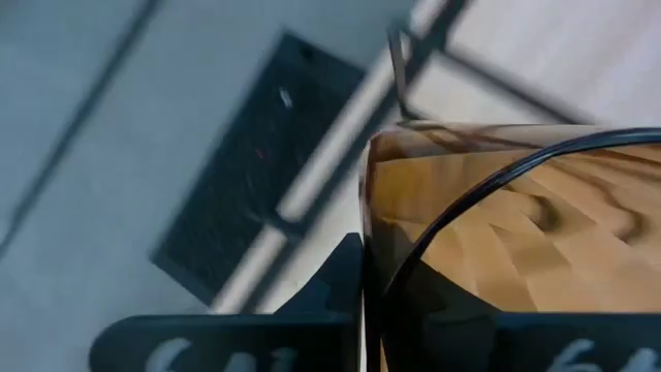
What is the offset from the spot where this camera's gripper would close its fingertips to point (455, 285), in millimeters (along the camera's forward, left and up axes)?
(-41, -15, -1)

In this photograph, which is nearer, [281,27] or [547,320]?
[547,320]

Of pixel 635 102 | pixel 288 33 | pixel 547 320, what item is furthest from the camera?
pixel 288 33

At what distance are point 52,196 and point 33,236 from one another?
0.203ft

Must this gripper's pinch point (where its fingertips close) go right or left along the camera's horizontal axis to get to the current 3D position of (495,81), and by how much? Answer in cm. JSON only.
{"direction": "right", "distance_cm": 15.7}

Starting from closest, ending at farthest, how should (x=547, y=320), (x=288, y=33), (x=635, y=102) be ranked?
1. (x=547, y=320)
2. (x=635, y=102)
3. (x=288, y=33)

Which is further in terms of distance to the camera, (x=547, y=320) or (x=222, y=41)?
(x=222, y=41)

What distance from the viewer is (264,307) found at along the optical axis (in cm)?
39.0

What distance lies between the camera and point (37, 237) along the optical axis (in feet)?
1.546

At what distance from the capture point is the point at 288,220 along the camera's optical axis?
0.389 metres

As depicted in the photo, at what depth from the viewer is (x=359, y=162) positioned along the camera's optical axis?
374 mm

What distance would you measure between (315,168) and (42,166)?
1.354ft

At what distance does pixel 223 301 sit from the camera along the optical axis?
39.9 centimetres

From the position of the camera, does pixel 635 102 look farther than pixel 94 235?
No

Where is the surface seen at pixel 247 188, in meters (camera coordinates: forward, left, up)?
(0.405, 0.104, 0.001)

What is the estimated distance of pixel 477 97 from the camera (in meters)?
0.344

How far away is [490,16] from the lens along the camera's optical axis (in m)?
0.352

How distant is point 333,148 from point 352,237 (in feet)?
0.949

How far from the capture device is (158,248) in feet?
1.400

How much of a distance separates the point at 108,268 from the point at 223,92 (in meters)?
0.278

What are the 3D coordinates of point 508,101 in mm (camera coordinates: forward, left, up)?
(338, -178, 89)

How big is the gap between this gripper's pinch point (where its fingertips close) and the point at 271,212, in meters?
0.298

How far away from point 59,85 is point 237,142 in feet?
1.019

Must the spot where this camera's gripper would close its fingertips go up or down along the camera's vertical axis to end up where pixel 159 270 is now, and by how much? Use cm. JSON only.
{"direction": "down", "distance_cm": 8.4}

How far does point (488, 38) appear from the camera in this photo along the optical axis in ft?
1.145

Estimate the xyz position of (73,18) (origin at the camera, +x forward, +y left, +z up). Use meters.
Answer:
(0.497, 0.390, 0.257)

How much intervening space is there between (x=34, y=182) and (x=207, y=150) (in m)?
0.283
